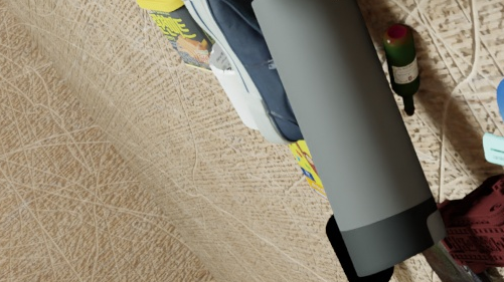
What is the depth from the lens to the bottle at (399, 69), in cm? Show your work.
Edges: (394, 23), (412, 114)
Real span across the view ~ 7.8 cm
Apparent span = sqrt((412 - 394)**2 + (114 - 23)**2) = 93 px
Focal length ~ 920 px
Distance = focal length * real span / apparent span = 920 * 7.8 / 93 = 77.2 cm
